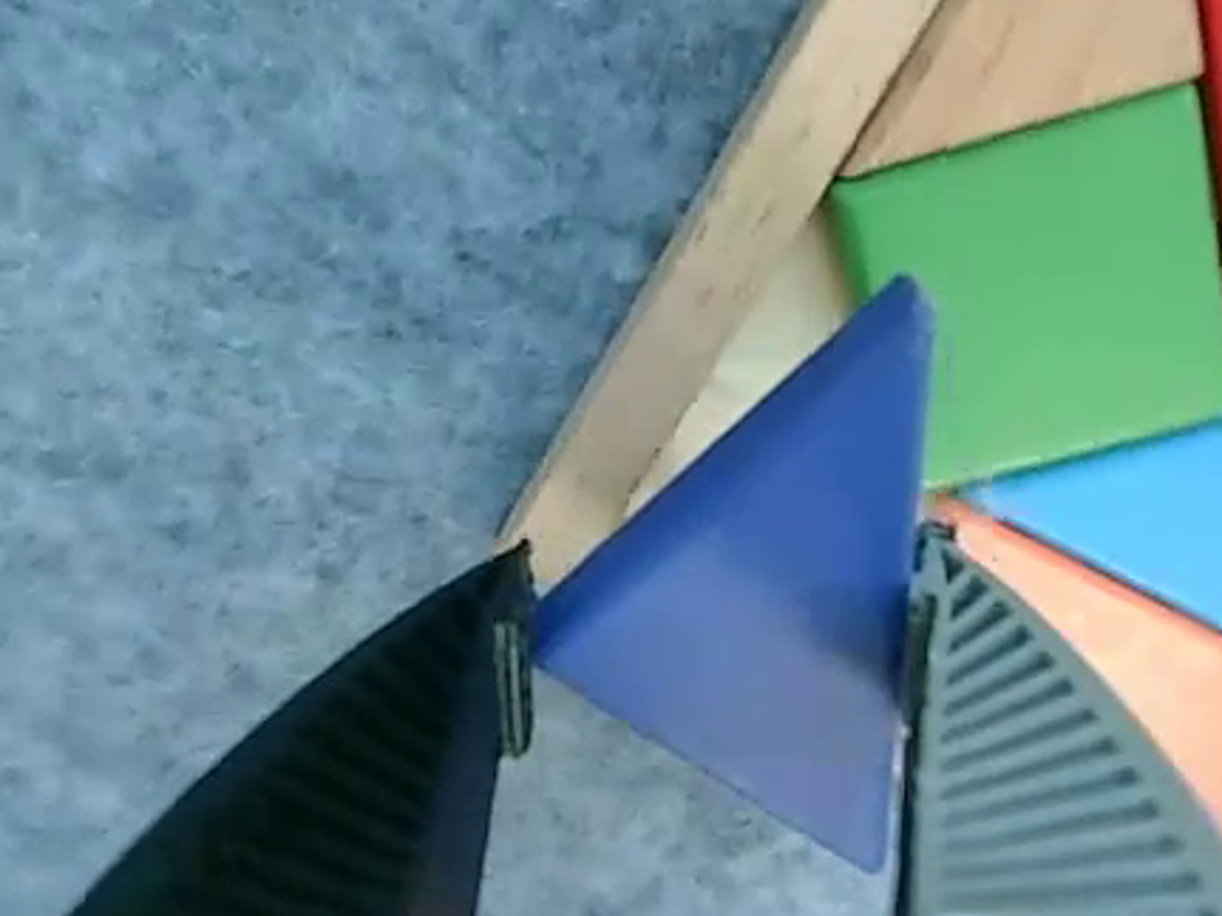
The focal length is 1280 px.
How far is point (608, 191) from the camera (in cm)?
13.4
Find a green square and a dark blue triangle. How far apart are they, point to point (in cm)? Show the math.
Green square: pixel (1061, 248), depth ≈ 12.5 cm
Dark blue triangle: pixel (732, 622), depth ≈ 11.5 cm
Difference in the image plane ≈ 4.8 cm
Depth difference = 12.5 − 11.5 = 1.0 cm
Straight-line distance = √(difference in the image plane² + depth difference²) = √(4.8² + 1.0²) = 4.9 cm
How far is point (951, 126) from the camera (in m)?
0.122
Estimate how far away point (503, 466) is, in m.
0.147
